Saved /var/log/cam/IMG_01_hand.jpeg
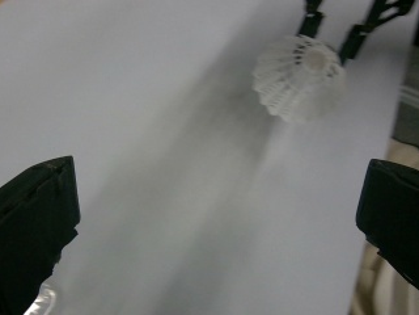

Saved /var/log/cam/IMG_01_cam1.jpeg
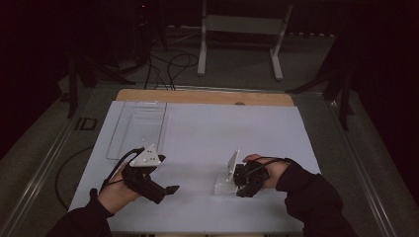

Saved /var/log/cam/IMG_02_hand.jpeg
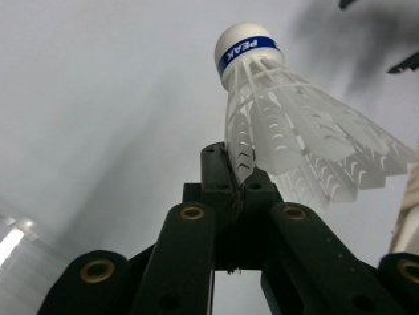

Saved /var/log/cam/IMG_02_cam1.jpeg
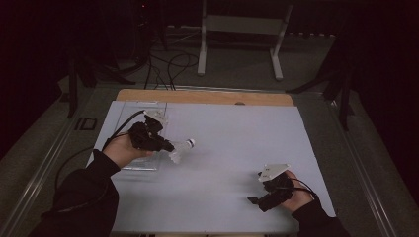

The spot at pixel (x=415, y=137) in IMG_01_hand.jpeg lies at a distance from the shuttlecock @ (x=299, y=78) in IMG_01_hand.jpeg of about 1128 millimetres.
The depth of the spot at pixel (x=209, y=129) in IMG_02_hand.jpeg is 279 millimetres.
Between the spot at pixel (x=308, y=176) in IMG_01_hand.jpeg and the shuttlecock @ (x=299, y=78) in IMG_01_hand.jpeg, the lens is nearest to the shuttlecock @ (x=299, y=78) in IMG_01_hand.jpeg.
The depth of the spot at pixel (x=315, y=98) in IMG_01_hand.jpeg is 226 millimetres.
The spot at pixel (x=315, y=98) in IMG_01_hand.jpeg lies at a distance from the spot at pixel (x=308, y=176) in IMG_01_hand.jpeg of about 78 millimetres.
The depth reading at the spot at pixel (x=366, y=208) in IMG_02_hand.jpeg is 289 millimetres.
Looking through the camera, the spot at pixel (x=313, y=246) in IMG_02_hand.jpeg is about 63 millimetres away.
